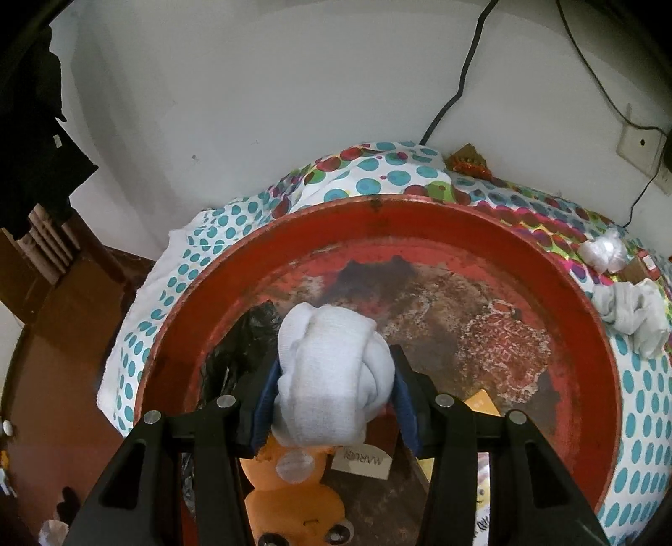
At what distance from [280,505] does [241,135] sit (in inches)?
19.06

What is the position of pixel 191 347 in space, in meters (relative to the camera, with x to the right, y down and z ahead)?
(-0.106, 0.045, 0.166)

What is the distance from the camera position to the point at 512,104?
0.202 m

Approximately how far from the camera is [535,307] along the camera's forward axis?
0.168m

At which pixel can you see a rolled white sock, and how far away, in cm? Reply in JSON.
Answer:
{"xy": [332, 370], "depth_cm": 8.1}

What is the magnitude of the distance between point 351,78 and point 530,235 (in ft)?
0.947

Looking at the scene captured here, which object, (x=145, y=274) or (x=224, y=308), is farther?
(x=145, y=274)

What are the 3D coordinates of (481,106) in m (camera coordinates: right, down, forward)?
(0.182, -0.222, 0.225)

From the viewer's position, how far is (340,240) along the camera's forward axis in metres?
0.223

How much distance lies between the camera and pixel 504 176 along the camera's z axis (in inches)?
11.20

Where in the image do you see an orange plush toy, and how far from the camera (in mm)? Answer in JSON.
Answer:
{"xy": [290, 504], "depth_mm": 82}

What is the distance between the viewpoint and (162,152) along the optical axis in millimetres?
449

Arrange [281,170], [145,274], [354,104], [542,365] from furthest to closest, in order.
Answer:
[145,274] → [281,170] → [354,104] → [542,365]

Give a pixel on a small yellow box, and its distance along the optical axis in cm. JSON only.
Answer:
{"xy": [483, 403], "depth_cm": 11.0}

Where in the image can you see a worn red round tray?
(588, 336)

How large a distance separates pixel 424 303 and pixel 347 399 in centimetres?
12.7

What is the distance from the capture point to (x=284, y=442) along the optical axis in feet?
0.271

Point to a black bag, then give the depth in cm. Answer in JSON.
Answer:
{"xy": [244, 345], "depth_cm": 13.4}

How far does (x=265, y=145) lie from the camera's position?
0.384 metres

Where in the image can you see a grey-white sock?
[634,315]

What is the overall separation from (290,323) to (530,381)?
0.556 feet

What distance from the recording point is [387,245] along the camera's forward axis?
0.220m

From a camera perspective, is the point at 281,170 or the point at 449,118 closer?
the point at 449,118
